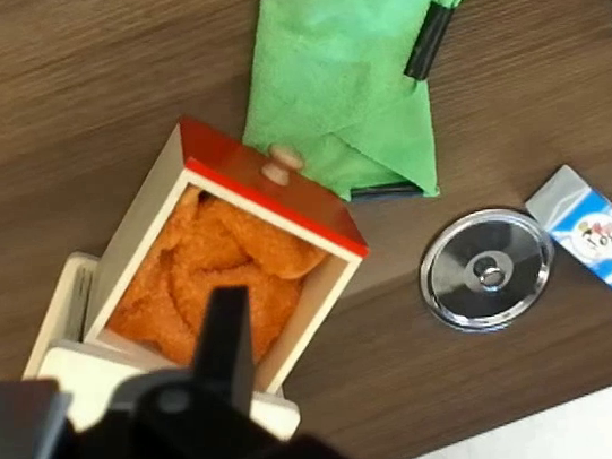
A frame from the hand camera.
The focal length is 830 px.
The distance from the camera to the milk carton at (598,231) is 58 centimeters.
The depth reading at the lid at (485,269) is 60 centimeters.
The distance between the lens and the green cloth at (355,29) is 49 centimeters.
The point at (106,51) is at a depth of 50 centimeters.
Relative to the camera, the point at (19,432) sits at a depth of 11 centimeters.
